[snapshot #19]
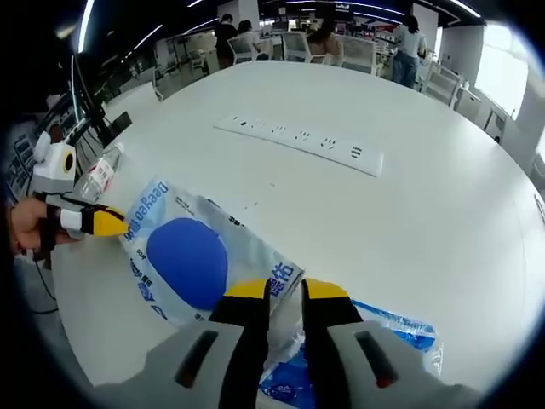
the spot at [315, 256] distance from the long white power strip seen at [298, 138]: 18 cm
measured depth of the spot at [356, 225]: 17 cm
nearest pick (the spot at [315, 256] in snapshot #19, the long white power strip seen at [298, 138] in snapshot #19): the spot at [315, 256] in snapshot #19
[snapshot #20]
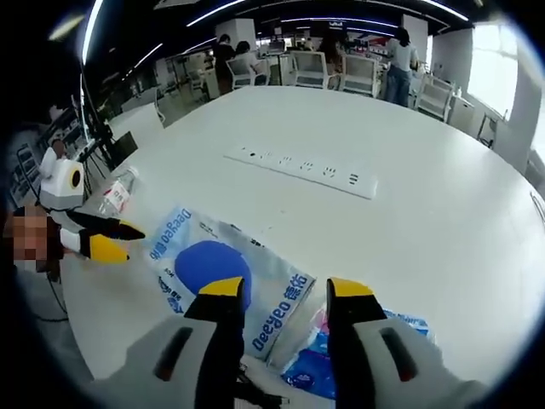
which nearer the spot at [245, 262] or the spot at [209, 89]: the spot at [245, 262]
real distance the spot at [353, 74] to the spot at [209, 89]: 319 cm
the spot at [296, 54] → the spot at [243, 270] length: 259 cm
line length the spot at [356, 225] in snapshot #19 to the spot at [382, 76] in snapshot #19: 280 cm
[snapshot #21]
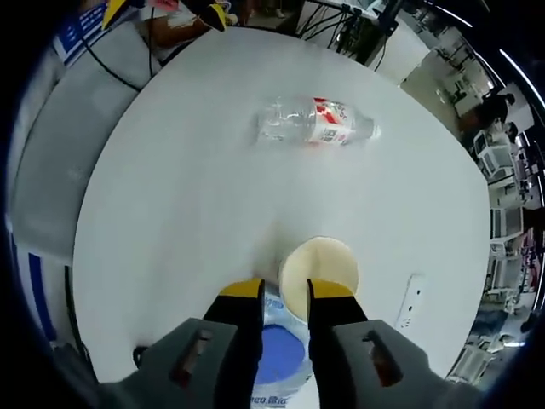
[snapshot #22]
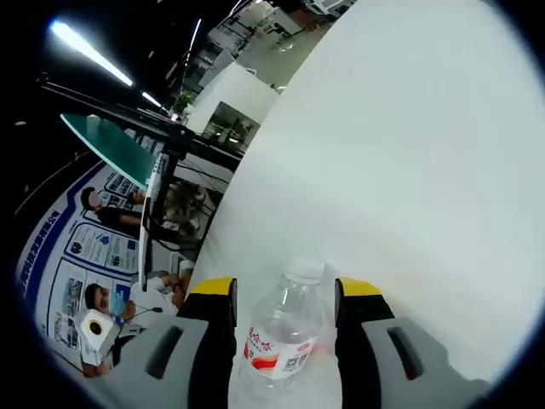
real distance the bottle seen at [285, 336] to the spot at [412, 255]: 11 cm
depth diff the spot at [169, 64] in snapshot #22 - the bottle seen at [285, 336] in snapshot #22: 297 cm
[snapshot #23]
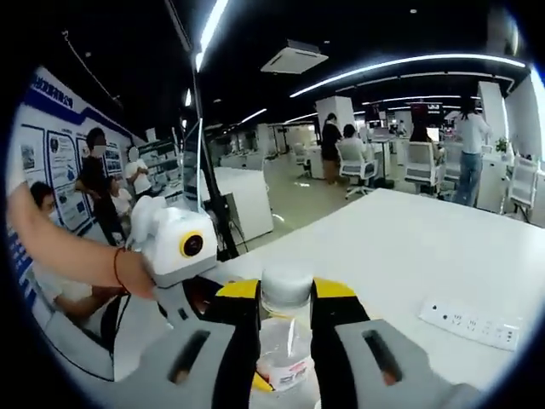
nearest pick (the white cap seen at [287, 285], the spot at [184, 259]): the white cap seen at [287, 285]
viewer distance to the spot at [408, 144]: 184 cm
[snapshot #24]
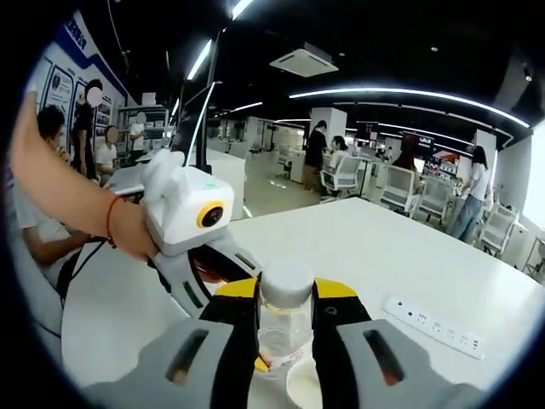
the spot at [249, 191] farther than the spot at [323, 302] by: 326 cm
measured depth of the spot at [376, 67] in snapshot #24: 230 cm
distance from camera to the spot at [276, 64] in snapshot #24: 270 cm
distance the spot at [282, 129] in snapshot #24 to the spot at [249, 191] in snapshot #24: 257 cm
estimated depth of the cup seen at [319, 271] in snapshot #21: 12 cm
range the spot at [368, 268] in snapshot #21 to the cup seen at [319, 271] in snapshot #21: 13 cm
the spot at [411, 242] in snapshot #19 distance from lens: 15 cm
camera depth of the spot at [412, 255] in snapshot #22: 10 cm
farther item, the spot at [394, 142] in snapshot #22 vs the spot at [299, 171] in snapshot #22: the spot at [299, 171] in snapshot #22
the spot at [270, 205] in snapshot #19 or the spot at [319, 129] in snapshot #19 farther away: the spot at [319, 129] in snapshot #19
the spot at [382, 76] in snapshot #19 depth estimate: 184 cm
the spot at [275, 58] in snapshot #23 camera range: 232 cm
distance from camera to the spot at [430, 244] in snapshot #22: 10 cm
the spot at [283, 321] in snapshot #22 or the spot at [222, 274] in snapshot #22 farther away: the spot at [222, 274] in snapshot #22
